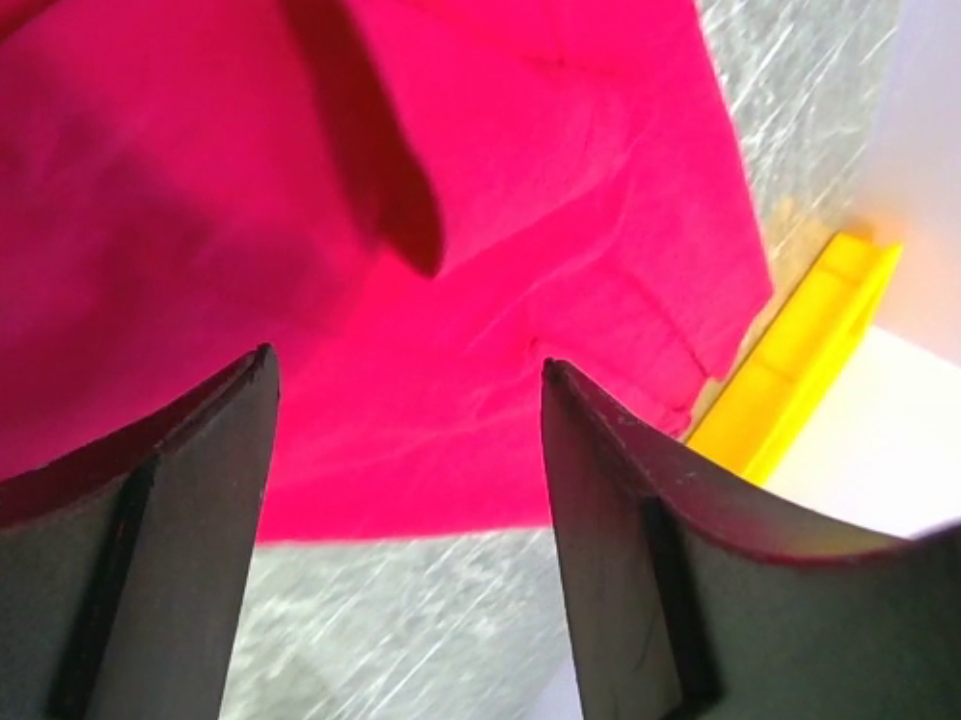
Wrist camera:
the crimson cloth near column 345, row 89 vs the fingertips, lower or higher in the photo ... Higher
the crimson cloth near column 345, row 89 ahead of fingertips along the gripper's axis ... 6 cm
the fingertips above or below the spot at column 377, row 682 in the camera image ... Above
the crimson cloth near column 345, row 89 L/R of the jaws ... Left
